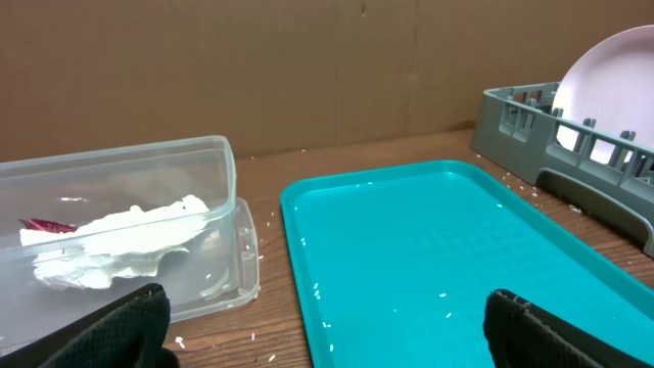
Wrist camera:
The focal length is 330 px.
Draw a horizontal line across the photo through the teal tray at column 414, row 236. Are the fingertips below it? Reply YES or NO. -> YES
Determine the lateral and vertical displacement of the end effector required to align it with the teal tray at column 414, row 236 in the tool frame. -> 101 mm right; 154 mm down
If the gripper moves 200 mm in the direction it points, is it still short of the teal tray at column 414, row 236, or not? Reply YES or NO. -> YES
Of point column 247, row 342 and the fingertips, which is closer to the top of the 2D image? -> the fingertips
